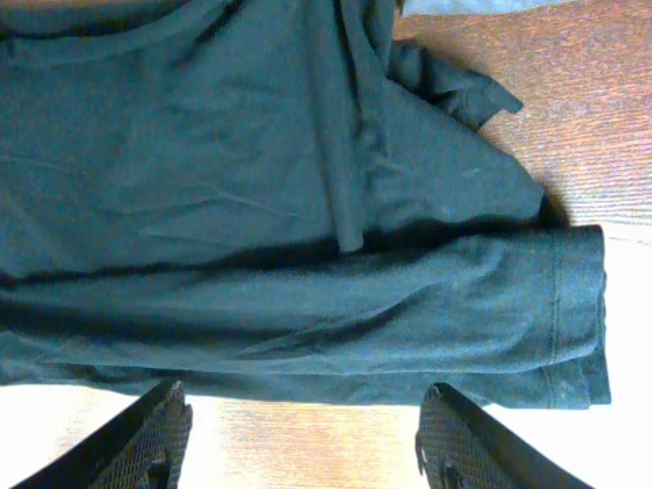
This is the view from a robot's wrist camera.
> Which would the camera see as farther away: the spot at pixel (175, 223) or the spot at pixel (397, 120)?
Comparing how far the spot at pixel (175, 223) and the spot at pixel (397, 120) are from the camera, the farther is the spot at pixel (175, 223).
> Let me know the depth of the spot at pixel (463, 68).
From the viewpoint of this photo, the spot at pixel (463, 68) is 26.7 cm away.
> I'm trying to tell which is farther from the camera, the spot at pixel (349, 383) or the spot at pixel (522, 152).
From the camera's viewpoint, the farther of the spot at pixel (349, 383) and the spot at pixel (522, 152) is the spot at pixel (349, 383).
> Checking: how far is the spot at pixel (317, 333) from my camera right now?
In camera coordinates, the spot at pixel (317, 333) has a depth of 31.0 cm.
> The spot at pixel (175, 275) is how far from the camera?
Seen from the camera, the spot at pixel (175, 275) lies at a depth of 32.5 cm.
